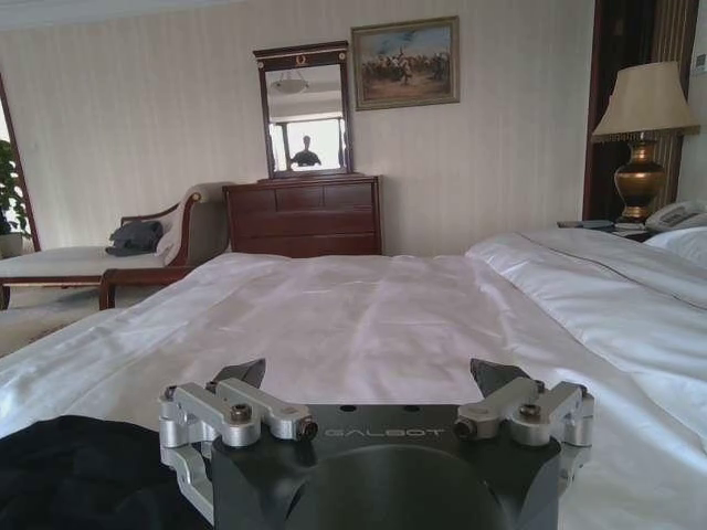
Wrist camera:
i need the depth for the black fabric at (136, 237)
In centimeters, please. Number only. 332.3
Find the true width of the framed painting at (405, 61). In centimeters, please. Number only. 78.4
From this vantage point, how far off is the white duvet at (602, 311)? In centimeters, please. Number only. 75.5
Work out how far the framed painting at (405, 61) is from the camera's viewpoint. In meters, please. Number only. 3.282
